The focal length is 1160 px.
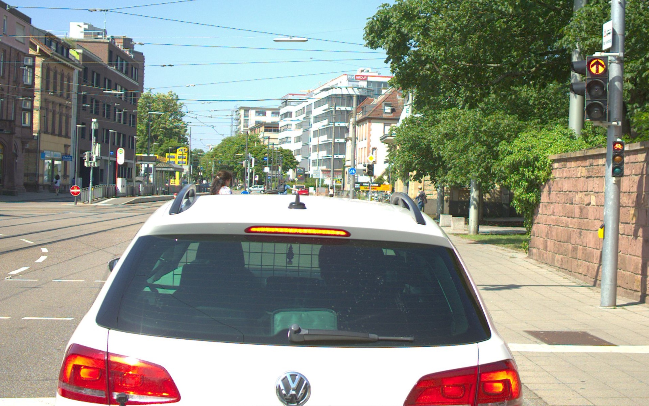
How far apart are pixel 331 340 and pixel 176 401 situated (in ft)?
1.78

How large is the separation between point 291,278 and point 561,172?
58.8 feet

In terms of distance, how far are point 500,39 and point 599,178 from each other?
8.52m

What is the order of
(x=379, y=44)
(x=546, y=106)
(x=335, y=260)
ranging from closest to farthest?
(x=335, y=260), (x=379, y=44), (x=546, y=106)

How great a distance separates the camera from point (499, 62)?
29339 millimetres

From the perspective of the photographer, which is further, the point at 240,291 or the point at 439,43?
the point at 439,43

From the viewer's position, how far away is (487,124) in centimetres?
3885

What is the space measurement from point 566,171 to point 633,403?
13358 mm

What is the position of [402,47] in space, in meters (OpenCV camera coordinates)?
(1.91, -3.58, 27.71)

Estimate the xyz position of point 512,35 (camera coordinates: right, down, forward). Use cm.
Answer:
(457, -390, 2788)

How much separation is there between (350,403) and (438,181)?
55606 mm

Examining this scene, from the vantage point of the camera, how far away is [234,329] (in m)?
3.63

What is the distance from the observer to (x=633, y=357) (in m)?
10.2

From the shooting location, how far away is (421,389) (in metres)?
3.65

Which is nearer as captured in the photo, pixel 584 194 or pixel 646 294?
pixel 646 294

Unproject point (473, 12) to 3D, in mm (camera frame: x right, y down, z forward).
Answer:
(3221, -3949, 24672)

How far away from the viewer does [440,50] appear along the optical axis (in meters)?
25.5

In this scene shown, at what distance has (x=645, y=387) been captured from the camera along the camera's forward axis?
843cm

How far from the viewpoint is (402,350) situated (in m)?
3.75

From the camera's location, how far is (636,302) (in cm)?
1535

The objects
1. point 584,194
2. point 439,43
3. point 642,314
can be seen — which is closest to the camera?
point 642,314

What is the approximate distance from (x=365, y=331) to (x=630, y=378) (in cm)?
559

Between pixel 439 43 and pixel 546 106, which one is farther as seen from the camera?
pixel 546 106
